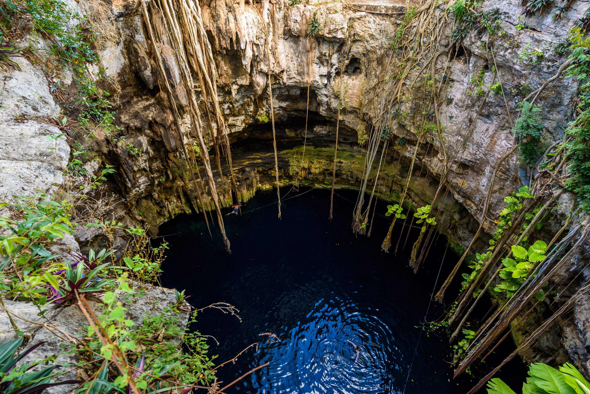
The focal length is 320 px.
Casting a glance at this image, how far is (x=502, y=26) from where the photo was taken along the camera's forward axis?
545 centimetres

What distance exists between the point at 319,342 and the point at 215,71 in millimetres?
5979

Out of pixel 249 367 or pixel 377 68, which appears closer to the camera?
pixel 249 367

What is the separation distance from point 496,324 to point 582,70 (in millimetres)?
3725

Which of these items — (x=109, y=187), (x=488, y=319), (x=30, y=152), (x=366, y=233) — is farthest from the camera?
(x=366, y=233)

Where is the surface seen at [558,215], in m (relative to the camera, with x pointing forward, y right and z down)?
(4.39, 3.73, 0.26)

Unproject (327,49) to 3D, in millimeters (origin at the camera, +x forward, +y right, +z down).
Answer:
(7915, 813, -3522)

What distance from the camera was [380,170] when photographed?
28.9 feet

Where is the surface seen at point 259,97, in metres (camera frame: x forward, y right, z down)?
(8.55, -0.90, -2.57)

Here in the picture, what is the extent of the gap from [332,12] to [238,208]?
5.20 m

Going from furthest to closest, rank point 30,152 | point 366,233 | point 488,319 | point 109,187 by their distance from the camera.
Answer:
point 366,233 → point 109,187 → point 488,319 → point 30,152

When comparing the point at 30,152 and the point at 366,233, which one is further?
the point at 366,233

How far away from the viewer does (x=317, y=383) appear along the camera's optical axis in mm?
5249

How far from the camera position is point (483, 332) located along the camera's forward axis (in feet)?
16.8

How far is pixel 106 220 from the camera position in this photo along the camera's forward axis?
6209 mm

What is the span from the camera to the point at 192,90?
5826mm

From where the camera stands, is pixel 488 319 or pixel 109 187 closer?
pixel 488 319

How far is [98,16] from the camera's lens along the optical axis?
18.8ft

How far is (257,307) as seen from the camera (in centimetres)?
644

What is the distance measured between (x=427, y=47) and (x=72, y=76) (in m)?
6.42

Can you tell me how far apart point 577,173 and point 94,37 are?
7.48 m

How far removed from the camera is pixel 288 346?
5.76m

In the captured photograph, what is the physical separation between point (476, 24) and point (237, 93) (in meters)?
5.33
